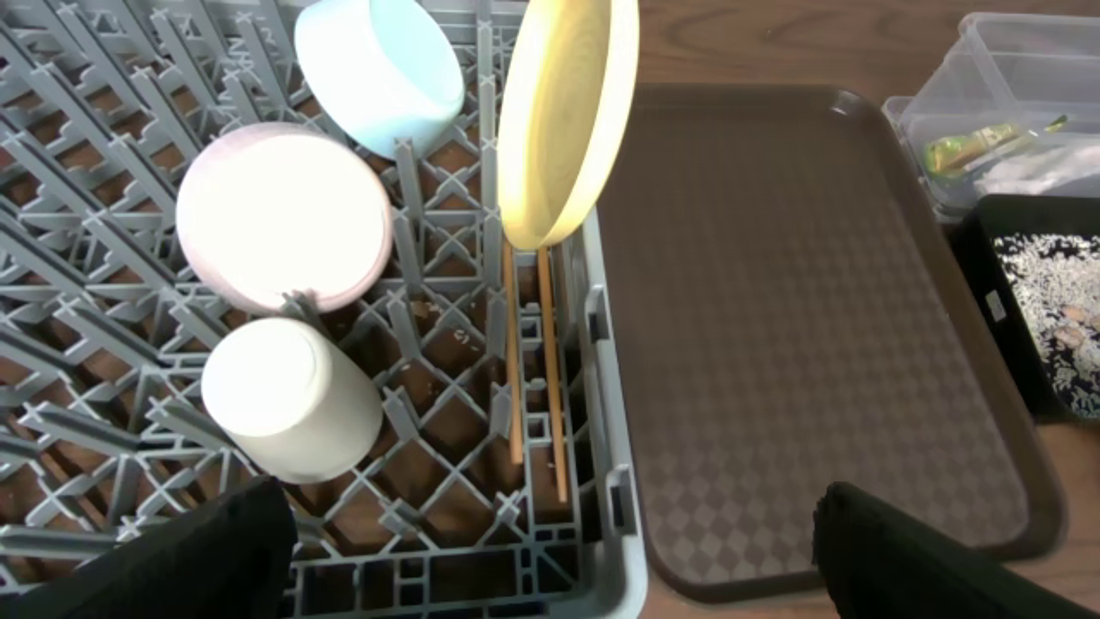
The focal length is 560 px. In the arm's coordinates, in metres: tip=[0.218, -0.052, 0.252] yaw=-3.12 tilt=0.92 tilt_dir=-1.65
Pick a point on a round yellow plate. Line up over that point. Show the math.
Round yellow plate: at (568, 119)
Going straight down, the gripper lands at: (497, 563)
Gap right in the picture ≈ 0.028 m
Gap up in the picture ≈ 0.252 m
Picture right, in the arm's axes = (cos(yaw), sin(yaw)) = (cos(-3.12), sin(-3.12)) = (-1.000, -0.022)
Picture up, in the arm's axes = (-sin(yaw), cos(yaw)) = (0.022, -1.000)
Move = gap right · picture right + gap up · picture up = 0.028 · (-1.000, -0.022) + 0.252 · (0.022, -1.000) = (-0.022, -0.253) m
Target = tip + move = (0.218, -0.052) + (-0.022, -0.253) = (0.196, -0.305) m
Length of the move = √((-0.022)² + (-0.253)²) = 0.254 m
Lined up already (within 0.02 m)? 0.254 ≥ 0.02, so no
